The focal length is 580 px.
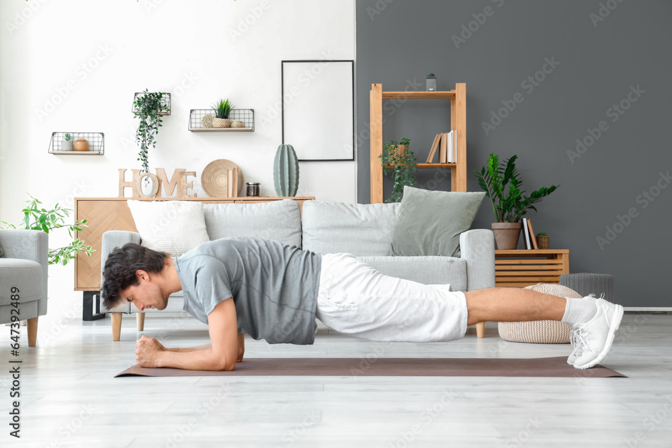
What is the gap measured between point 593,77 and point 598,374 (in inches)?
137

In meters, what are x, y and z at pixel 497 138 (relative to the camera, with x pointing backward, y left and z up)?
(-4.76, -1.33, 0.70)

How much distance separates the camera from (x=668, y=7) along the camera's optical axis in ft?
15.5

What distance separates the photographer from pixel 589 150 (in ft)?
15.5

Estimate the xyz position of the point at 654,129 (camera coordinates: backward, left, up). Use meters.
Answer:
(-4.71, -2.59, 0.76)

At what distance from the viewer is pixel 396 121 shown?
480 cm

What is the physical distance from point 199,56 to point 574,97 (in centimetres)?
314

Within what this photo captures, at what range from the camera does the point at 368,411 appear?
1517mm

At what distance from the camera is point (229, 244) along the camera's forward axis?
77.0 inches

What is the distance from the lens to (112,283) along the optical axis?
184 centimetres

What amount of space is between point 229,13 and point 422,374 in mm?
3906

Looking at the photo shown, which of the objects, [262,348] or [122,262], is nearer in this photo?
[122,262]

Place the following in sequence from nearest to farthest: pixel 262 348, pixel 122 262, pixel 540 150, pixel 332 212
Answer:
pixel 122 262 < pixel 262 348 < pixel 332 212 < pixel 540 150

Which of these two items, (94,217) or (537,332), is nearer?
(537,332)

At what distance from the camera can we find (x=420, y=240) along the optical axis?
11.2 feet

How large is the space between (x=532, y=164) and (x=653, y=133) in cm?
100

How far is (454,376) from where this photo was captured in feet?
6.53

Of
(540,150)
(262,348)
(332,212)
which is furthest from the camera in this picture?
(540,150)

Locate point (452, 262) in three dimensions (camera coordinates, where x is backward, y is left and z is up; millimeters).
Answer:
(-3059, -614, -205)

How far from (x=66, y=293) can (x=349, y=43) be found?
3137 mm

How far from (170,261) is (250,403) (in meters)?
0.60

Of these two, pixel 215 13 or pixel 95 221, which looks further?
pixel 215 13

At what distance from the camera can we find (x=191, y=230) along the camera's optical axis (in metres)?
3.39
